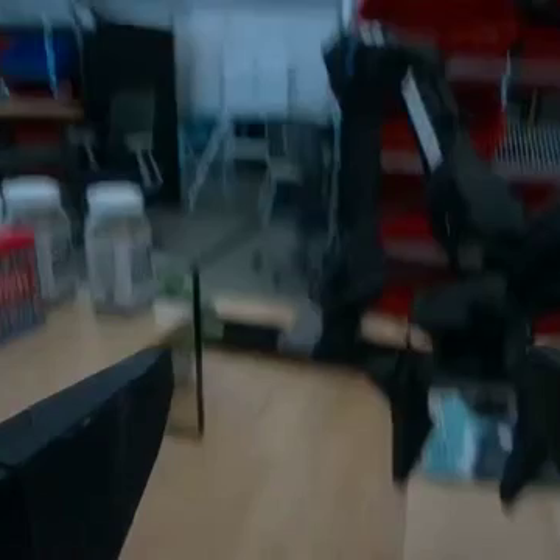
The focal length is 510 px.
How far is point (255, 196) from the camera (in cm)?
411.7
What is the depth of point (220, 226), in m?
4.04
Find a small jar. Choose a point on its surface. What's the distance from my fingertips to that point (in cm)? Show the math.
Where the fingertips would meet: at (358, 373), depth ~ 11.0 cm
Small jar: at (119, 232), depth ~ 42.8 cm
Forward = object depth - fingertip depth = 42.8 - 11.0 = 31.8 cm
Right of the fingertips ~ -17.5 cm
Down from the fingertips ~ -6.4 cm
Straight-line distance = sqrt(forward**2 + right**2 + down**2) = sqrt(31.8**2 + (-17.5)**2 + (-6.4)**2) = 36.9 cm
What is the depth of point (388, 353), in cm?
68.9
